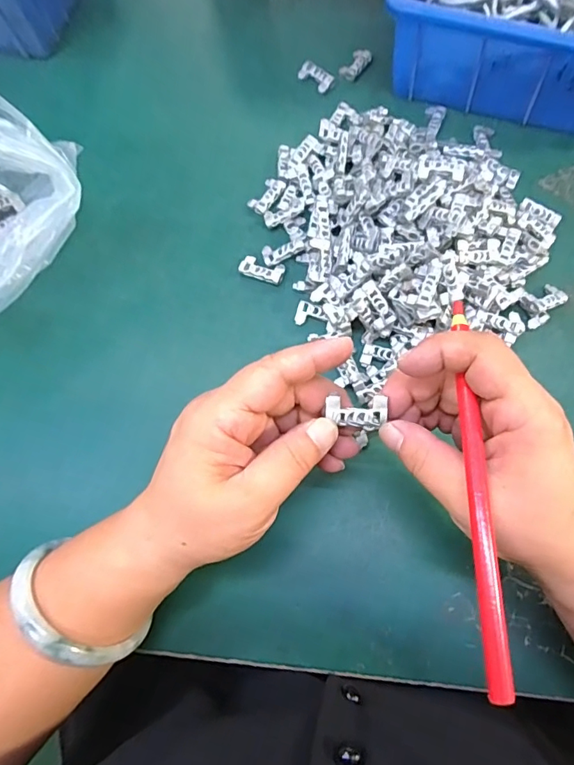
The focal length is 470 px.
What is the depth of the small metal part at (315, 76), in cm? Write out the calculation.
Endpoints: (300, 67), (332, 88)
True size ~ 3.1 cm
Size in pixels = sqrt((332 - 300)**2 + (88 - 67)**2) = 38 px
Distance from the camera = focal length * true size / size in pixels = 470 * 3.1 / 38 = 38.3 cm
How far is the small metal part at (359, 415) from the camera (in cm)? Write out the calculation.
Endpoints: (323, 412), (387, 413)
True size ~ 3.1 cm
Size in pixels = sqrt((387 - 323)**2 + (413 - 412)**2) = 64 px
Distance from the camera = focal length * true size / size in pixels = 470 * 3.1 / 64 = 22.8 cm
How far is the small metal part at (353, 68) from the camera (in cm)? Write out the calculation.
Endpoints: (368, 50), (344, 79)
True size ~ 3.2 cm
Size in pixels = sqrt((368 - 344)**2 + (79 - 50)**2) = 38 px
Distance from the camera = focal length * true size / size in pixels = 470 * 3.2 / 38 = 39.6 cm
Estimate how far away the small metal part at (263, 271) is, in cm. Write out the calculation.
Endpoints: (239, 263), (283, 276)
True size ~ 3.2 cm
Size in pixels = sqrt((283 - 239)**2 + (276 - 263)**2) = 46 px
Distance from the camera = focal length * true size / size in pixels = 470 * 3.2 / 46 = 32.7 cm
